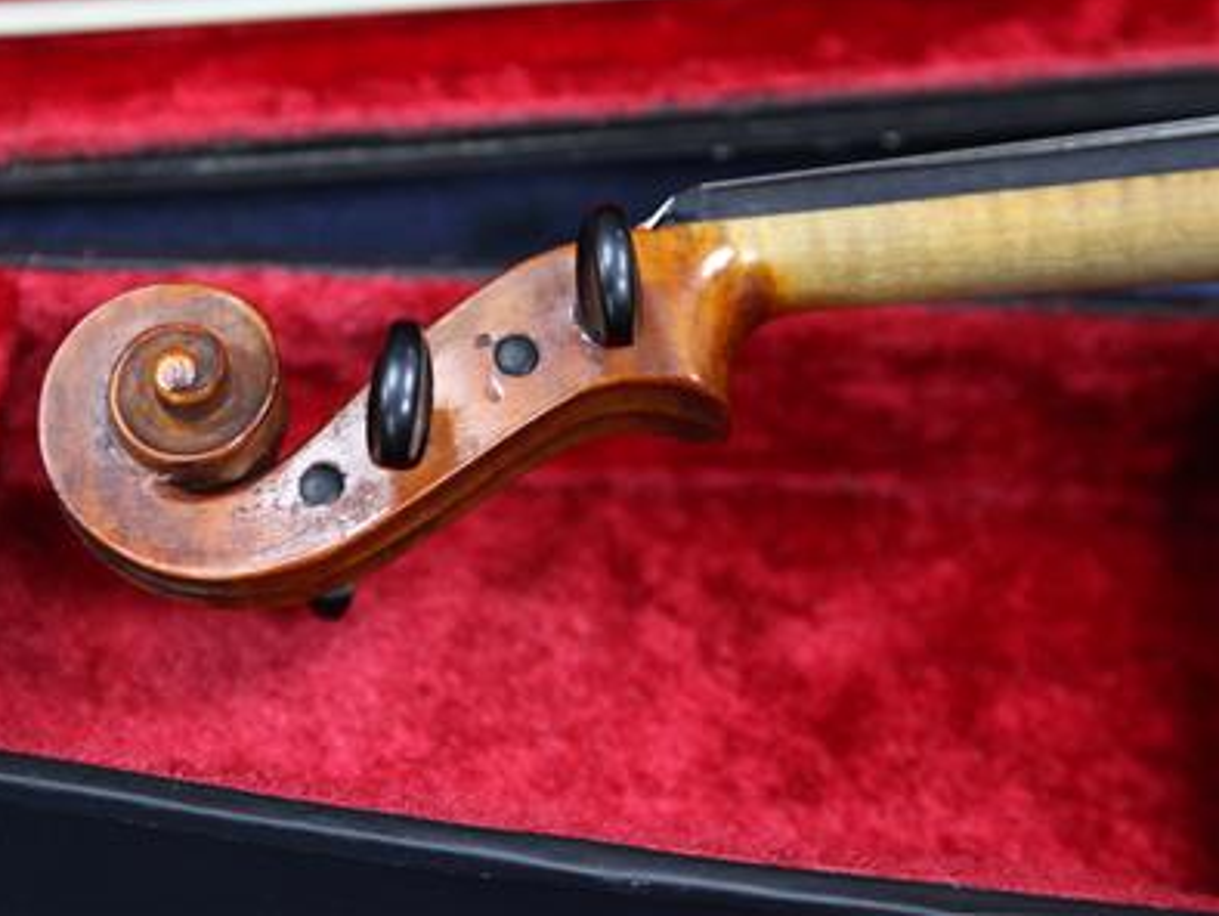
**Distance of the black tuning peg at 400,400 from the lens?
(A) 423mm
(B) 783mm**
A

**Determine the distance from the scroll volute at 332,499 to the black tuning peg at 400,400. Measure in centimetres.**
2.6cm.

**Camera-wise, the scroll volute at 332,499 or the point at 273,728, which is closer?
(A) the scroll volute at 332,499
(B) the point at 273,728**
A

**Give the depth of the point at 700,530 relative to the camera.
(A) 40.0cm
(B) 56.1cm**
B

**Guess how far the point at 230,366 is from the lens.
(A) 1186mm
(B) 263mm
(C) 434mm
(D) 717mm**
C

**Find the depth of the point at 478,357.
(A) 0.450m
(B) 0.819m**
A

